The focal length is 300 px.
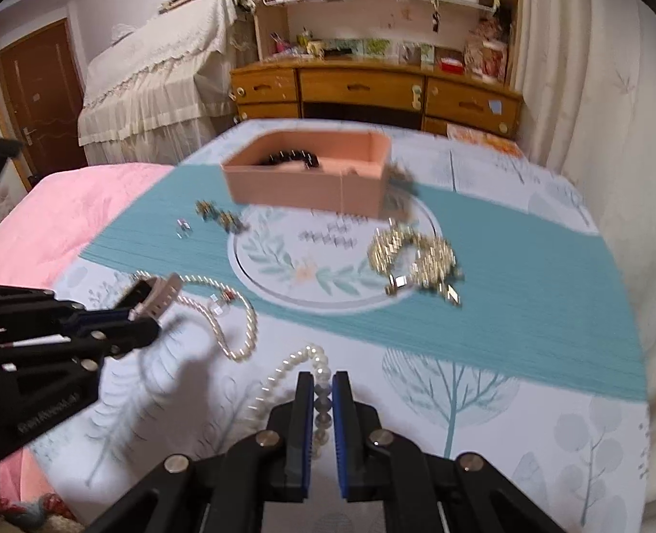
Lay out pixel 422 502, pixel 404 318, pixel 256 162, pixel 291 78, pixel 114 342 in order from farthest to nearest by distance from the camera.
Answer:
1. pixel 291 78
2. pixel 256 162
3. pixel 404 318
4. pixel 114 342
5. pixel 422 502

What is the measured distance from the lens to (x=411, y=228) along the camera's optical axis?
0.904 ft

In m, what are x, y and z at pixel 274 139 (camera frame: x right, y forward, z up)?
(-0.073, 0.379, 0.178)

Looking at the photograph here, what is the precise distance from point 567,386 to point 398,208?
9.19 inches

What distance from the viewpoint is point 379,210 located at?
0.914 feet

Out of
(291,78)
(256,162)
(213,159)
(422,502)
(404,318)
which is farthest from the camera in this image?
(291,78)

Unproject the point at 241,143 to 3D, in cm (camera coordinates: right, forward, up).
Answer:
(-14.9, 47.4, 22.1)

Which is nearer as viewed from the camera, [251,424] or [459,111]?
[251,424]

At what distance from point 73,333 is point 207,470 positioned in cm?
11.4

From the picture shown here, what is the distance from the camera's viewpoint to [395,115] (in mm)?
1009

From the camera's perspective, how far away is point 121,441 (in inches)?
5.43

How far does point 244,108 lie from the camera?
3.920 ft

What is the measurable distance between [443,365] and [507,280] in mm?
111

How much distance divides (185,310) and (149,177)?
718mm

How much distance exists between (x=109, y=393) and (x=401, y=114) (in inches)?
45.87

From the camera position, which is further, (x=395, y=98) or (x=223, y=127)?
(x=223, y=127)

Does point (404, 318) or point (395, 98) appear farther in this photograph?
point (395, 98)

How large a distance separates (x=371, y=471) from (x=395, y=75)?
114.0 centimetres

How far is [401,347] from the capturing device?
0.613ft

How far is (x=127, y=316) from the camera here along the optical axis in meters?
0.148

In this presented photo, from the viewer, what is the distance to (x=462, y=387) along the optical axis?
0.532ft

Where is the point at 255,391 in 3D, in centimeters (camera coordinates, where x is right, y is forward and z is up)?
(-4.6, 16.9, -7.7)

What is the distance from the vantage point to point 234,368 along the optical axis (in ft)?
0.594
